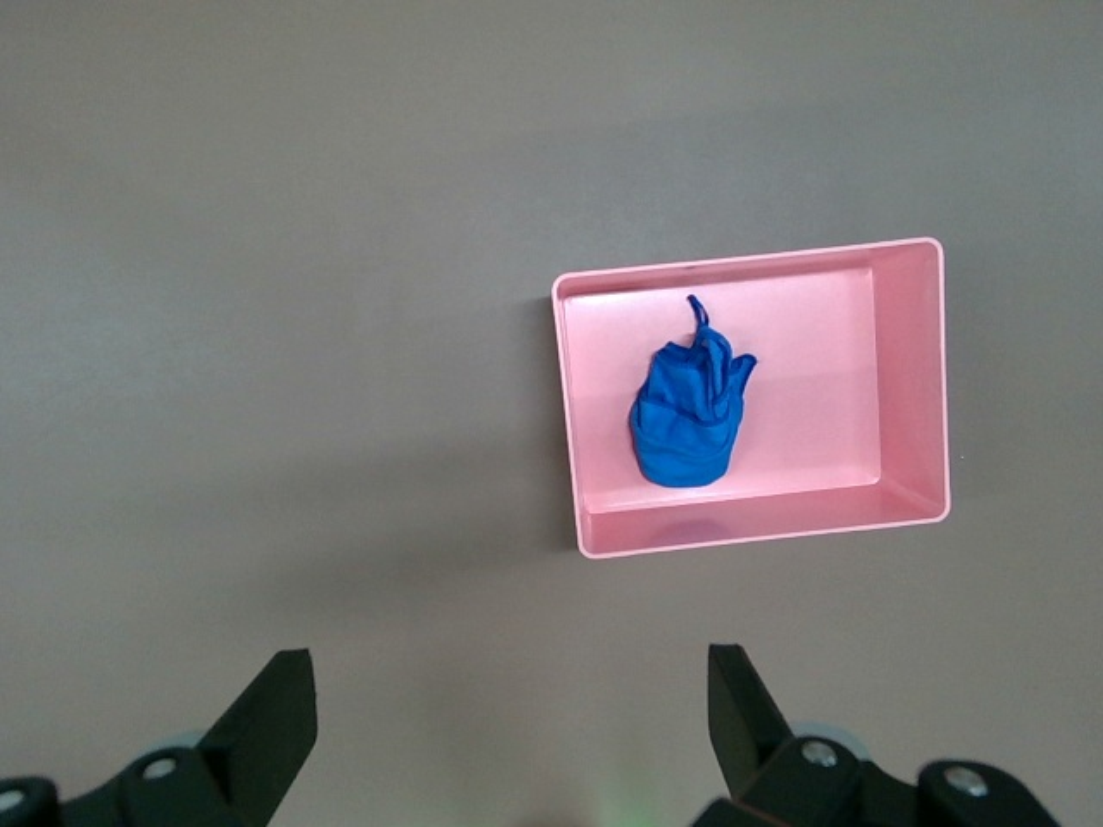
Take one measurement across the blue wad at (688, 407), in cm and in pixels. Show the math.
Physical size ≈ 15.9 cm
Edges: (666, 487), (711, 326)
Apparent size = √((711 − 666)² + (487 − 326)²) = 167 px
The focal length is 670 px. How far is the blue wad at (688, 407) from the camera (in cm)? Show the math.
Distance from the camera = focal length × physical size ÷ apparent size = 670 × 15.9 ÷ 167 = 63.8 cm
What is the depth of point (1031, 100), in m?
0.61
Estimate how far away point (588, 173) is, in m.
0.62
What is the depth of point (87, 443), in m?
0.65
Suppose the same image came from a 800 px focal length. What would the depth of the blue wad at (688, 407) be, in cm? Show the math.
Distance from the camera = focal length × physical size ÷ apparent size = 800 × 15.9 ÷ 167 = 76.2 cm
